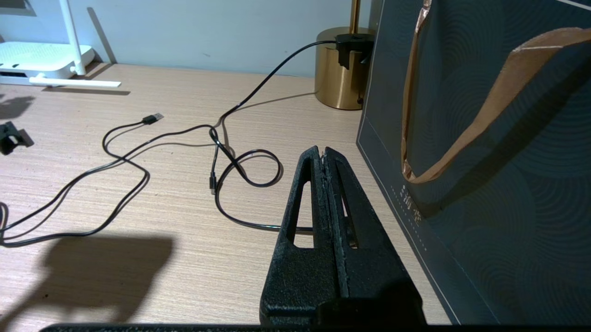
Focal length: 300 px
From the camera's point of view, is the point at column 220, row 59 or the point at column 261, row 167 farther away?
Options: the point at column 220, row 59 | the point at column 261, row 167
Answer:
the point at column 220, row 59
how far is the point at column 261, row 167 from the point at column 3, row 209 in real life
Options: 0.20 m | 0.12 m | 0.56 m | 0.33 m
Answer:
0.33 m
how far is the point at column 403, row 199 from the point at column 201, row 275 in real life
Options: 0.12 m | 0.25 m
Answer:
0.25 m
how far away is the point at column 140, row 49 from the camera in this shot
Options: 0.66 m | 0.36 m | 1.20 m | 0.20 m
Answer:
0.66 m
